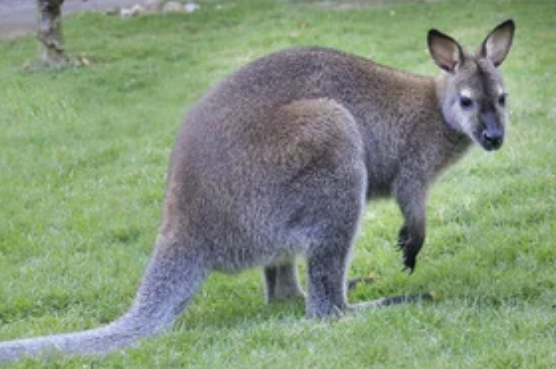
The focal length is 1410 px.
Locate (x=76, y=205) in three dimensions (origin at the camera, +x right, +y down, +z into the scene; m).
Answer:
(-1.10, 0.11, 7.77)

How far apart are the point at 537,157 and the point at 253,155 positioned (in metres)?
2.57

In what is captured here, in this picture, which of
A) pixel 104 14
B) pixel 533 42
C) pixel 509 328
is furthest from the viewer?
pixel 104 14

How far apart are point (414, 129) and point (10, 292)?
194 cm

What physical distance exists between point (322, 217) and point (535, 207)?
1.71 m

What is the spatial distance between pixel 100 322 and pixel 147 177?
2.29 metres

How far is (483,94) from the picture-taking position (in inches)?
241

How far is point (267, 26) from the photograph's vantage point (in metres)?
12.1

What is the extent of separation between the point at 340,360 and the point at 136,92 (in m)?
5.61

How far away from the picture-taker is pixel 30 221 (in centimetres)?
751

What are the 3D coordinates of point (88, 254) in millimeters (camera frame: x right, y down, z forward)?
(-914, 340, 6892)

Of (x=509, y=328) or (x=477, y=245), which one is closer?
(x=509, y=328)

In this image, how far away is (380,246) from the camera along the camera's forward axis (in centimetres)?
695

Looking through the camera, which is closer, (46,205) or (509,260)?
(509,260)

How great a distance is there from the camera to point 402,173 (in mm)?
6178

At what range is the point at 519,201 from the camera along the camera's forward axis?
7114mm

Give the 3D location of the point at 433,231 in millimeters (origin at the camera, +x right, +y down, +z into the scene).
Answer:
(771, 231, 6958)

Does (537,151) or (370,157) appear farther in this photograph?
(537,151)

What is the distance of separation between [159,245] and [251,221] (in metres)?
0.38

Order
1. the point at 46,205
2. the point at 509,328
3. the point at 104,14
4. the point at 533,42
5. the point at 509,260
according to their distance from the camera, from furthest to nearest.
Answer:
the point at 104,14 > the point at 533,42 > the point at 46,205 > the point at 509,260 > the point at 509,328

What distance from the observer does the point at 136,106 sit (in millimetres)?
9999

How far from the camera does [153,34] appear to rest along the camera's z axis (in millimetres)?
12485

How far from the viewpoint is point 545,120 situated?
28.1ft
